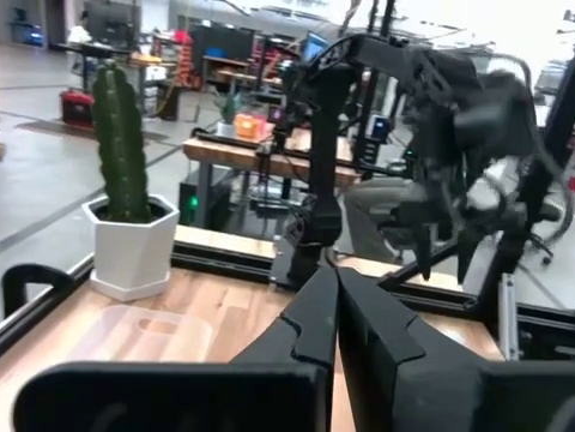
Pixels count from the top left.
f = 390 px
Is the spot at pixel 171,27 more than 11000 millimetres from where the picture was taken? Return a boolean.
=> False
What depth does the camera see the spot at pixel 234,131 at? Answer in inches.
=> 81.5 inches
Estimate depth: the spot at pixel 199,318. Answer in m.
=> 0.638 metres
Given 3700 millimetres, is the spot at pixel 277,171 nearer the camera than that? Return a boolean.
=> True
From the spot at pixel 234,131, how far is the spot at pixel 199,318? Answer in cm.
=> 156.3 centimetres
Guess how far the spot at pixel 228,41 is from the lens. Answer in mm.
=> 4773 millimetres
